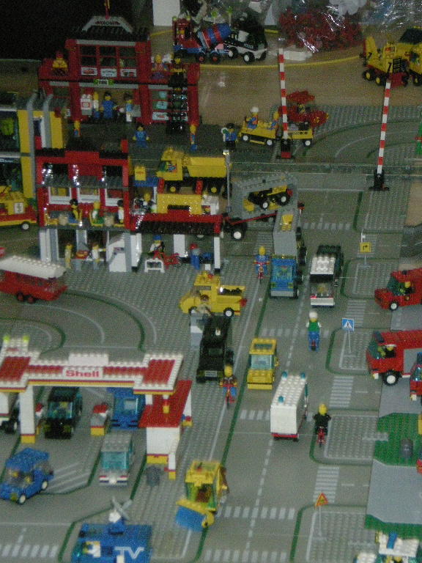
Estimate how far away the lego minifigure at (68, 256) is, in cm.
357.4
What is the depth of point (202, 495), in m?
2.80
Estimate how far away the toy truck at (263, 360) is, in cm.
321.5
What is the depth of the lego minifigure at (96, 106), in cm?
416.3
